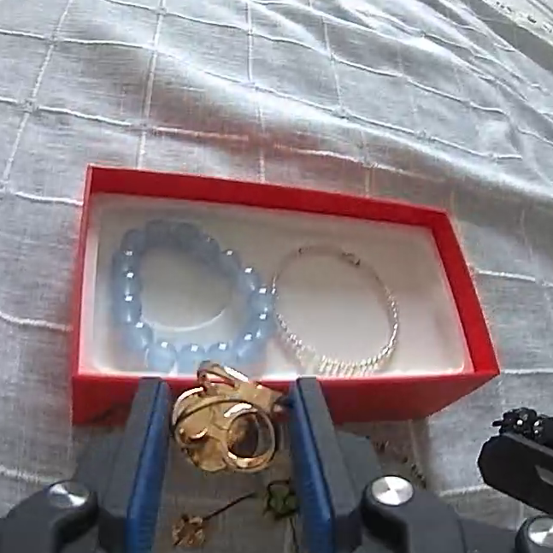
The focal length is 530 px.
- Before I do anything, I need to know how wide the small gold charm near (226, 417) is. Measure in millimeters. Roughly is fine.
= 26
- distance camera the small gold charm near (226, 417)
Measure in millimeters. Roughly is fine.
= 119
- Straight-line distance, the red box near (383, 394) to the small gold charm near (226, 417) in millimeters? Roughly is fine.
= 108
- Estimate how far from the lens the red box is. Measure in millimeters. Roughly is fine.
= 205
